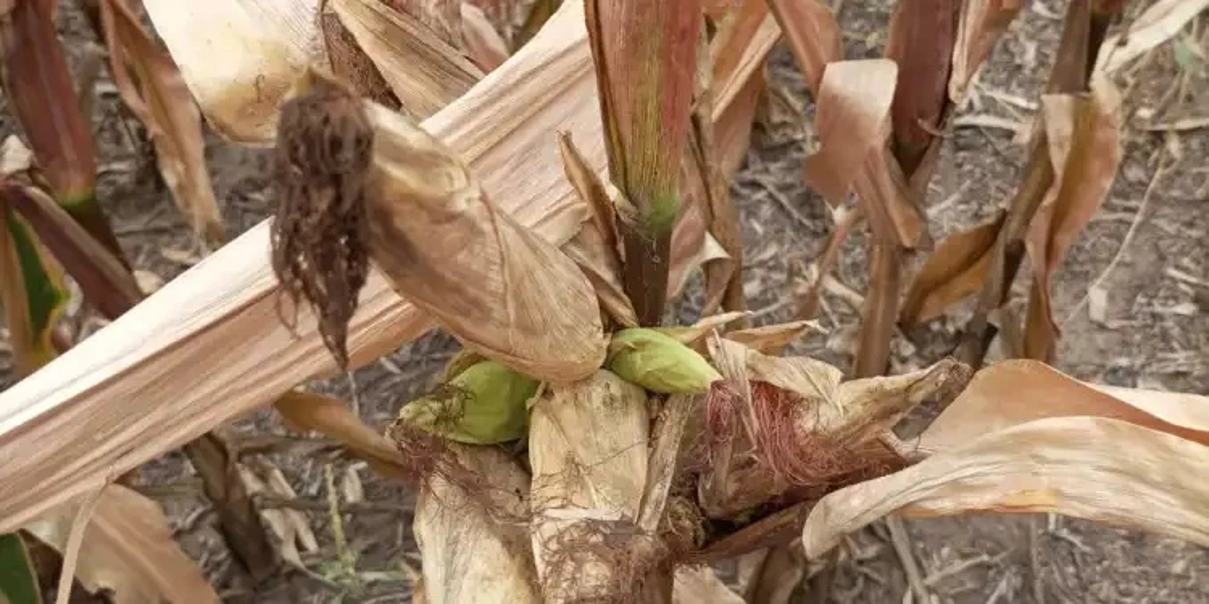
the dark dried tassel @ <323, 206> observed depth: 70.5 cm
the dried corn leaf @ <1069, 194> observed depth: 140.8 cm
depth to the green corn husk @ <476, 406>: 94.5 cm
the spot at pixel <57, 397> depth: 95.1 cm
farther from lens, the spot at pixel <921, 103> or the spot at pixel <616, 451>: The spot at pixel <921, 103>
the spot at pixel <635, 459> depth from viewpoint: 91.1 cm
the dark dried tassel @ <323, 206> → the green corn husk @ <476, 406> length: 25.8 cm
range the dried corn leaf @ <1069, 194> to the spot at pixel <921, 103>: 17.6 cm
